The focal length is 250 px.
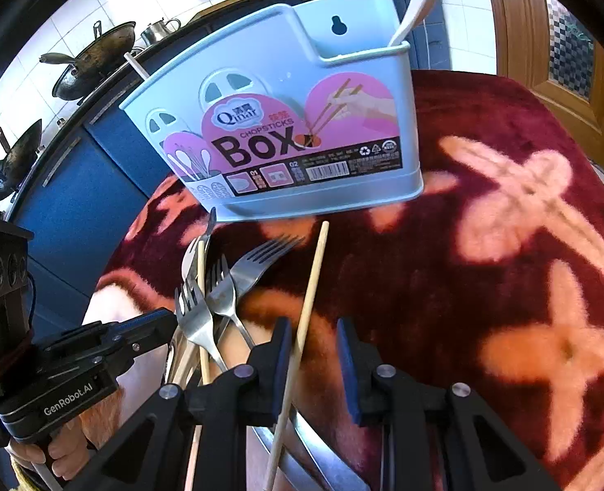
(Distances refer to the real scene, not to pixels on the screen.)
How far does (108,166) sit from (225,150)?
551mm

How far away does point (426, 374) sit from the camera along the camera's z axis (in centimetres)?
9.3

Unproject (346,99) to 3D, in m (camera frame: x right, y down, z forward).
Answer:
(0.022, -0.076, 0.113)

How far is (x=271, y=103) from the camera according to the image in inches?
4.63

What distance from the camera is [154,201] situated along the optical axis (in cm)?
31.6

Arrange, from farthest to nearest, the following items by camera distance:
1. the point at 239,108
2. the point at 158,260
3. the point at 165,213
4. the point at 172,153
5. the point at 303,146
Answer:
the point at 165,213, the point at 158,260, the point at 172,153, the point at 303,146, the point at 239,108

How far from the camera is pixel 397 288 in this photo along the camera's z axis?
0.405ft

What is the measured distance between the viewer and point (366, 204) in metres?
0.17

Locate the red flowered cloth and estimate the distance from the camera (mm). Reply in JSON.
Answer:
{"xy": [516, 243], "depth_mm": 109}

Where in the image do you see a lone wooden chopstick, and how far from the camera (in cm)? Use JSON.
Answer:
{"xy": [311, 279], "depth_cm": 14.0}

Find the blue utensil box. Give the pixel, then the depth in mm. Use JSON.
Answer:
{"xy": [294, 111], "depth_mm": 122}

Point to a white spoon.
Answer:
[414,12]

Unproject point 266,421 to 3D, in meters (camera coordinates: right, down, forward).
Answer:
(-0.012, 0.053, 0.062)

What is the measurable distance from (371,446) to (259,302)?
102mm

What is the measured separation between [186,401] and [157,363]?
0.12 meters

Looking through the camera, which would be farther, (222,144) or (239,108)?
(222,144)

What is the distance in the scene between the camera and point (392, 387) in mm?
67

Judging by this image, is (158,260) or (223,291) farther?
(158,260)

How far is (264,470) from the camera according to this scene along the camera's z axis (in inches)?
3.49

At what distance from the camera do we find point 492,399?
0.07m

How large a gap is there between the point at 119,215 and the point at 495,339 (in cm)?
75.5
